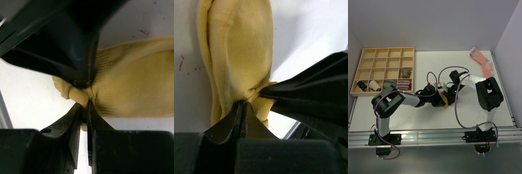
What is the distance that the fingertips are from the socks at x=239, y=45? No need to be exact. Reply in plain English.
Straight-line range from the fingertips to the socks at x=239, y=45: 2 inches.
